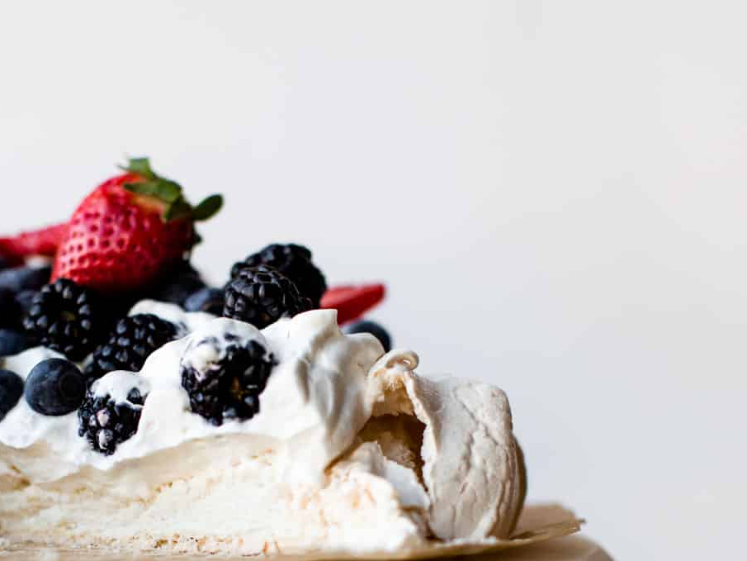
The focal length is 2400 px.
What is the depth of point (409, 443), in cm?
67.6
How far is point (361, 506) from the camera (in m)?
0.642
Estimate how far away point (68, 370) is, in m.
0.692
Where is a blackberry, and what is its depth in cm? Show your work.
Pixel: (290, 267)
Edge pixels: (250, 254), (325, 283)
Size in pixels = sqrt((325 - 250)**2 + (283 - 254)**2) = 80 px
Real size ~ 2.4 cm
Distance = focal length * real size / size in pixels = 2400 * 2.4 / 80 = 72.0 cm
